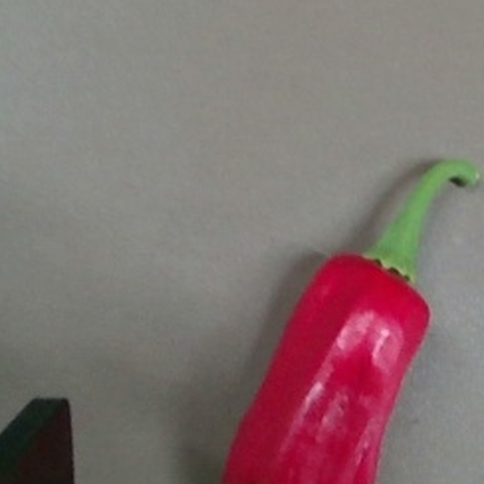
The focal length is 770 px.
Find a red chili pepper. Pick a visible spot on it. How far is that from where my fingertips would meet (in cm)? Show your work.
Where the fingertips would meet: at (299, 450), depth ≈ 16.4 cm
Red chili pepper: at (298, 479), depth ≈ 19.1 cm
Forward = object depth − fingertip depth = 19.1 − 16.4 = 2.7 cm
Right of the fingertips ≈ -0.2 cm
Down from the fingertips ≈ 1.7 cm
Straight-line distance = √(forward² + right² + down²) = √(2.7² + (-0.2)² + 1.7²) = 3.2 cm
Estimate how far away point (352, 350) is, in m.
0.198
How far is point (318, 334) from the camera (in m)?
0.202
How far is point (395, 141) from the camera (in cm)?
24.8
